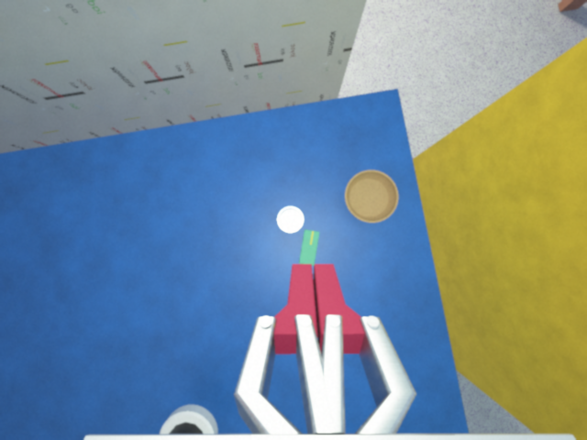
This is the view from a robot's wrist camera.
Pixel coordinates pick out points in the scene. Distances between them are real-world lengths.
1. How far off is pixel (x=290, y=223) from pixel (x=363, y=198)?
5.3 inches
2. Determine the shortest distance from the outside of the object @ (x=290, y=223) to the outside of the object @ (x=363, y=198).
3.0 inches
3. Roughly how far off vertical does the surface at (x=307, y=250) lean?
90 degrees
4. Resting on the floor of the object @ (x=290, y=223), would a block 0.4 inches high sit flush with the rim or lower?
yes
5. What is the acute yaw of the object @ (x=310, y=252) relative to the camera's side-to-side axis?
80 degrees
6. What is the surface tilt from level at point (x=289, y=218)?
0 degrees
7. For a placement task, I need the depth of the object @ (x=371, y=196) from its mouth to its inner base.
0.6 inches
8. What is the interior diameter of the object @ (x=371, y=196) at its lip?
3.3 inches
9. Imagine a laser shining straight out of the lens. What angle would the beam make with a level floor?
85 degrees
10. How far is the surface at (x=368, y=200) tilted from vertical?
90 degrees
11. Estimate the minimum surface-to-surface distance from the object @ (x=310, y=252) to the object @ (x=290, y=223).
0.3 inches
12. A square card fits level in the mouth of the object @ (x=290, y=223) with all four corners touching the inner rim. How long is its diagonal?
1.5 inches
